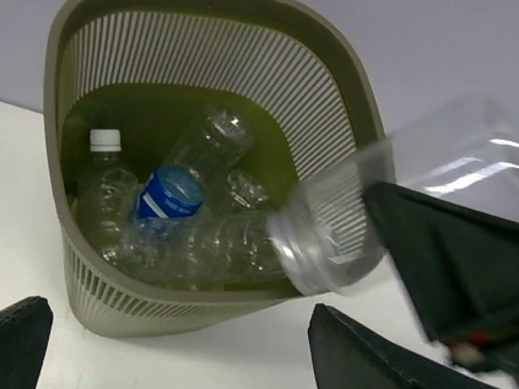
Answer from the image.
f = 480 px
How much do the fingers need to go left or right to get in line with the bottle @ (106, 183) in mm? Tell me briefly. My estimate is 90 mm left.
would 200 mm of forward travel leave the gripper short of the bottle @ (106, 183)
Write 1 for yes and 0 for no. 1
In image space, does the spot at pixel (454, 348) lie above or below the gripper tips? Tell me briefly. In the image, the spot at pixel (454, 348) is below the gripper tips.
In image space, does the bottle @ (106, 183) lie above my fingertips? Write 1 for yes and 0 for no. 1.
